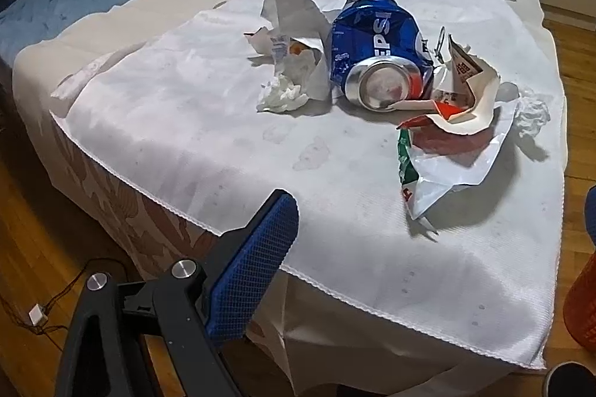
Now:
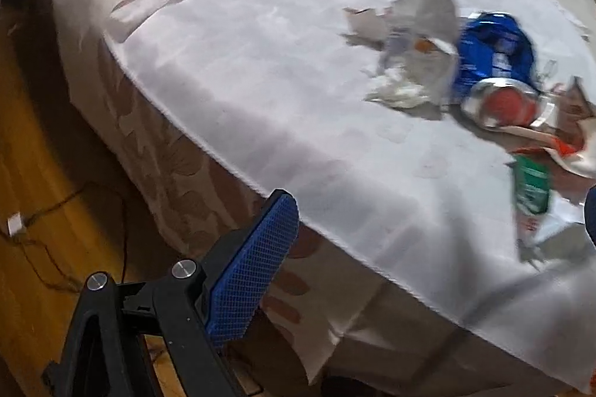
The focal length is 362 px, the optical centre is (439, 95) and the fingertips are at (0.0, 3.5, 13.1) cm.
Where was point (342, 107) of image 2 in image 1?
[235, 122]
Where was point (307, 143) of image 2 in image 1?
[201, 160]
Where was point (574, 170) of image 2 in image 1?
[458, 131]
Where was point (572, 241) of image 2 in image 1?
[462, 204]
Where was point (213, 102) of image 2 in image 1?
[133, 145]
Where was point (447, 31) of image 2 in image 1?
[318, 28]
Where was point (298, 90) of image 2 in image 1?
[200, 116]
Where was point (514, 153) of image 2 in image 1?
[400, 127]
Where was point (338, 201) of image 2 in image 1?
[231, 206]
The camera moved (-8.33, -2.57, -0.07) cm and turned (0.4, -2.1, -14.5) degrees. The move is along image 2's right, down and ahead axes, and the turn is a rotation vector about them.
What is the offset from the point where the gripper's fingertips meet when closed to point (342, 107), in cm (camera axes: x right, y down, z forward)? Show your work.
Same point in image 1: (235, 122)
Lens distortion: too large to triangulate
Depth by eye ≈ 26.6 cm
Right of the camera ≈ -7.3 cm
Down from the camera ≈ 0.9 cm
Offset = (right, down, depth) - fingertips = (-7.3, 0.9, 26.6) - (0.0, 3.5, 13.1) = (-7.3, -2.6, 13.5) cm
Between the fingers? no
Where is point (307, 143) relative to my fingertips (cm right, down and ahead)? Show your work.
Same point in image 1: (201, 160)
Lens distortion: too large to triangulate
Depth by eye ≈ 22.4 cm
Right of the camera ≈ -8.6 cm
Down from the camera ≈ 3.2 cm
Offset = (right, down, depth) - fingertips = (-8.6, 3.2, 22.4) - (0.0, 3.5, 13.1) = (-8.6, -0.3, 9.3) cm
Between the fingers? no
